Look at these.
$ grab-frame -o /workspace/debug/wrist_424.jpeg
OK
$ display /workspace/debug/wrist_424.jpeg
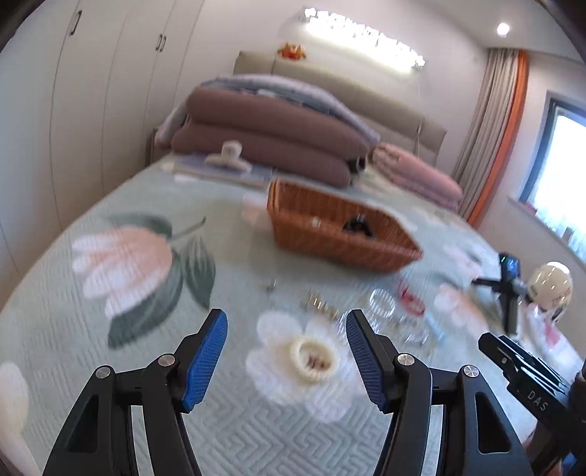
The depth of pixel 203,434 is thirteen centimetres.
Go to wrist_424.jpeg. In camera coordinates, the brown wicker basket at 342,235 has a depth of thirty-three centimetres.
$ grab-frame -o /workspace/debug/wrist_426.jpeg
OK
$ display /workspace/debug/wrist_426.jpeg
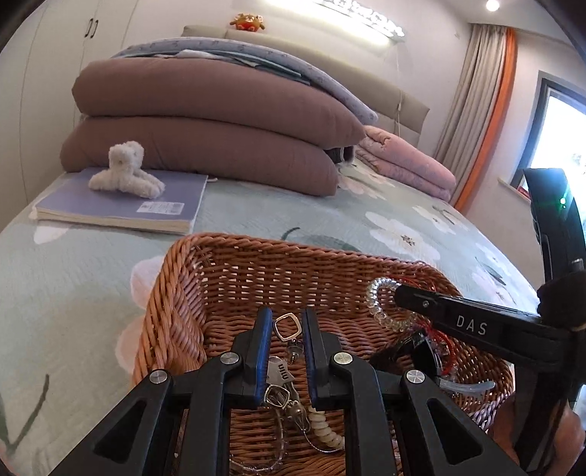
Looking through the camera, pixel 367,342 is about nineteen centimetres away.
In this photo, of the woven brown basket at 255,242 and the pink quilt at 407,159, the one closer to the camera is the woven brown basket.
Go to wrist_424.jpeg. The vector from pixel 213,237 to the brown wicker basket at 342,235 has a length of twenty centimetres.
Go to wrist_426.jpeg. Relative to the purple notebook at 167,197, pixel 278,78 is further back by ten centimetres.
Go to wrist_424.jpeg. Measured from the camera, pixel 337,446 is fourteen centimetres away.
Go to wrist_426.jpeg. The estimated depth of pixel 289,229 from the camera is thirty-five centimetres.
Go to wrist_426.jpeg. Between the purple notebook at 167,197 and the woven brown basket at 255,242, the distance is twenty centimetres.
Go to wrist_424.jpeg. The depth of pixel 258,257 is thirty-four centimetres.
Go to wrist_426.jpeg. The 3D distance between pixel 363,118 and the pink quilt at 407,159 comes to seventy centimetres.
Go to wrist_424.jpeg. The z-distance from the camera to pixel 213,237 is thirty-five centimetres.
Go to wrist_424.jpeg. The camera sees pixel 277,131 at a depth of sixty-nine centimetres.
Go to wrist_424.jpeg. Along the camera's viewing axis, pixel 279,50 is one hundred forty-four centimetres out.
